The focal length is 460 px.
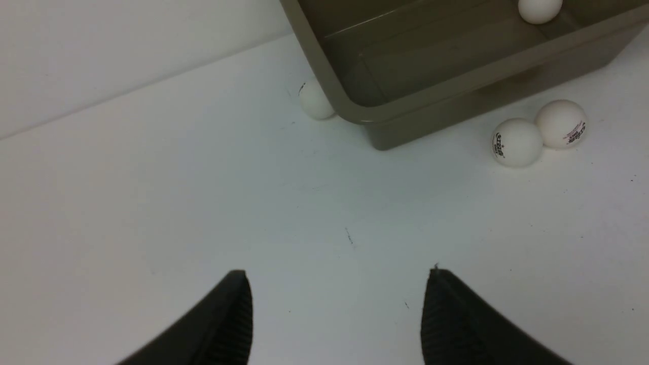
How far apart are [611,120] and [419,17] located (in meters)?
0.22

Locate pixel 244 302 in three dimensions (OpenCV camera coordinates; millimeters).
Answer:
(-19, 27, 107)

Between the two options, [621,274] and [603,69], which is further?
[603,69]

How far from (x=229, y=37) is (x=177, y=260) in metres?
0.25

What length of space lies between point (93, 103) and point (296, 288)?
0.32 metres

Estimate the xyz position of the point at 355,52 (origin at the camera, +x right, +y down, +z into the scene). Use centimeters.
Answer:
(3.1, -14.5, 49.0)

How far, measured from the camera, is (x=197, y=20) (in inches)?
18.57

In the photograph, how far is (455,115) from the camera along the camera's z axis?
0.40 metres

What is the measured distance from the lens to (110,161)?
0.46 metres

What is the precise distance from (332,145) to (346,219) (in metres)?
0.08

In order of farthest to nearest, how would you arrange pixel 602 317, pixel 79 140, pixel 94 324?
pixel 79 140 → pixel 94 324 → pixel 602 317

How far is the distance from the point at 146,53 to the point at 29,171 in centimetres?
17.0

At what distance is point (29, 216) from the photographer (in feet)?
1.45

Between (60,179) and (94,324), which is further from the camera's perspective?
(60,179)

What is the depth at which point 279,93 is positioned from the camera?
48.2 centimetres

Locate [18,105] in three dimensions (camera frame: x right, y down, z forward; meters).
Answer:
(-0.318, -0.085, 0.474)

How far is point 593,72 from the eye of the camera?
17.30 inches

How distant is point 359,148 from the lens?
1.414 feet

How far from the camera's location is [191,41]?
0.49 metres

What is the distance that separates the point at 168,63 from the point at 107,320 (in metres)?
0.27

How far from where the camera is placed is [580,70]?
16.24 inches

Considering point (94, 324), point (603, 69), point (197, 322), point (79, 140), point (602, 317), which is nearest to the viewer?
point (197, 322)

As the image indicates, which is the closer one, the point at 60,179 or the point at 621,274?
the point at 621,274
